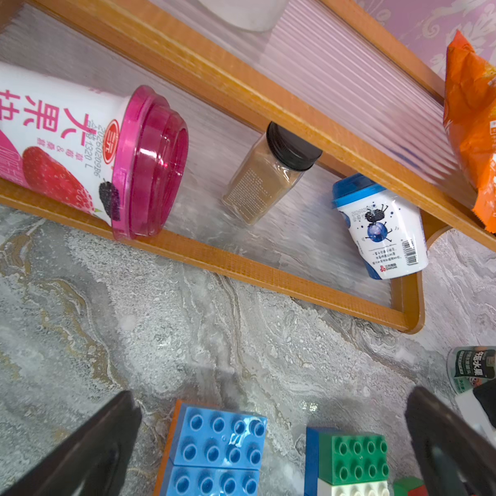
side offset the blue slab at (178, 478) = 6.0 centimeters left.
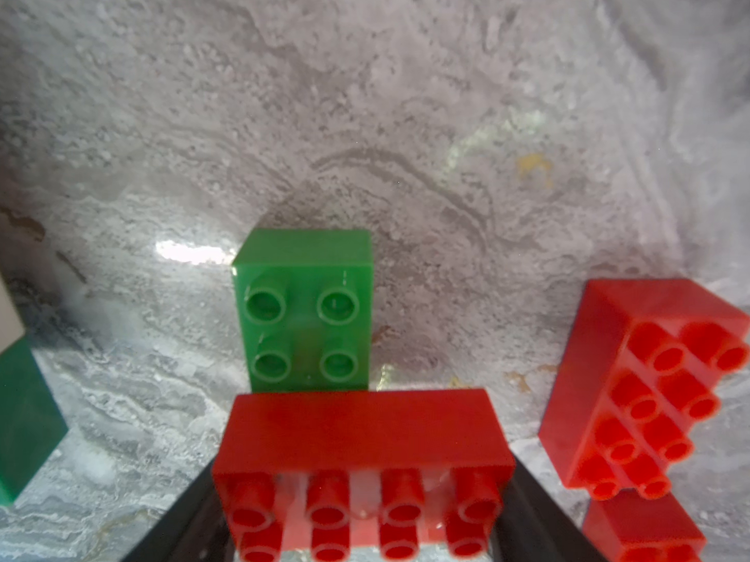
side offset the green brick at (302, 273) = 1.3 centimeters left.
